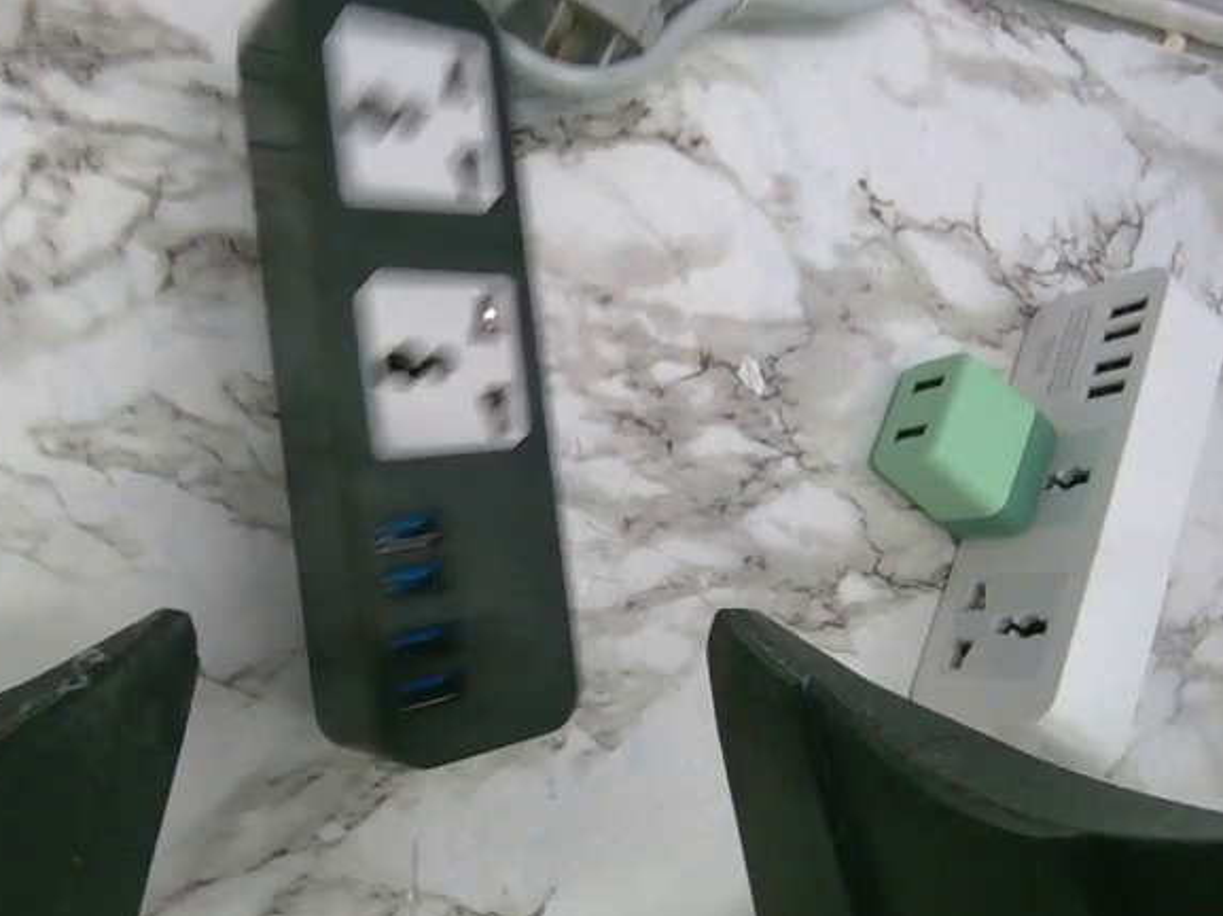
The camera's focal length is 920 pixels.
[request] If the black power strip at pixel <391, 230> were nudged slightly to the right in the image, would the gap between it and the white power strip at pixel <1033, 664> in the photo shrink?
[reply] Yes
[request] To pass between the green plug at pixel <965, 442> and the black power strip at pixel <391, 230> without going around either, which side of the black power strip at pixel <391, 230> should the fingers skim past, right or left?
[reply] Right
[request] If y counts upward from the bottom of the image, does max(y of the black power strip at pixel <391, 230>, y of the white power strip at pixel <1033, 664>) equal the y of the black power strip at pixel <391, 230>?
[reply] Yes
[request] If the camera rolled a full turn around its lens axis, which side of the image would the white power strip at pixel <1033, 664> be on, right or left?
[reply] Right
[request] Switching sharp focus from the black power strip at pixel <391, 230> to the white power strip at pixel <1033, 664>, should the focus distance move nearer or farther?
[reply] Farther
